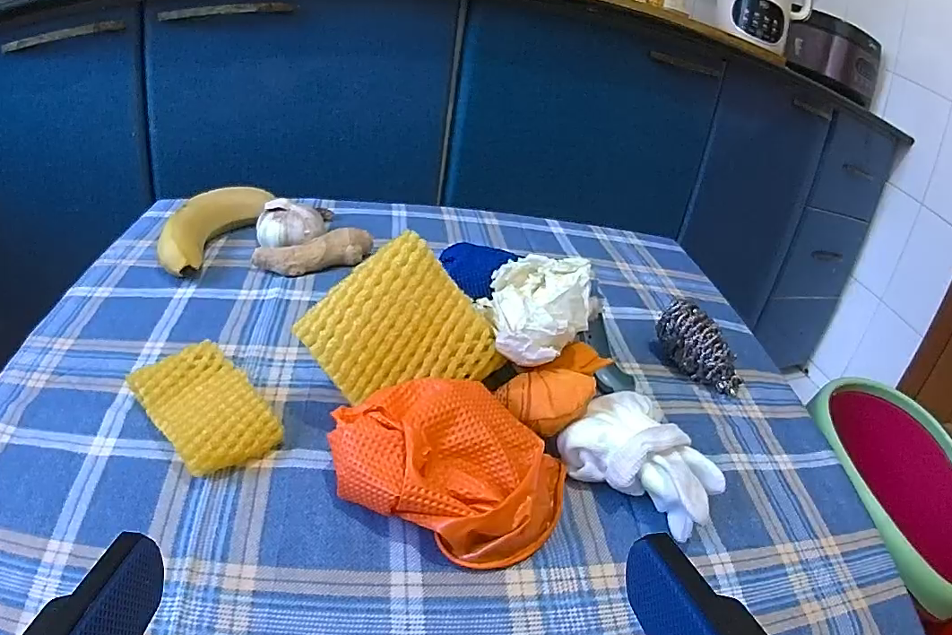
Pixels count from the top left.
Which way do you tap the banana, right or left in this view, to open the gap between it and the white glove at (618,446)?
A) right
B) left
B
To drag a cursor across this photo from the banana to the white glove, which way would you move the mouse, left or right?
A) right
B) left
A
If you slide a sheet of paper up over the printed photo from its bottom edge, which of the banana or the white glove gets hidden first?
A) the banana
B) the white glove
B
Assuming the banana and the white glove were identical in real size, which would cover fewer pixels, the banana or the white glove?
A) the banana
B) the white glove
A
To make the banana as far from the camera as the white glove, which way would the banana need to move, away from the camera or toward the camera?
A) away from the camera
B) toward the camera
B
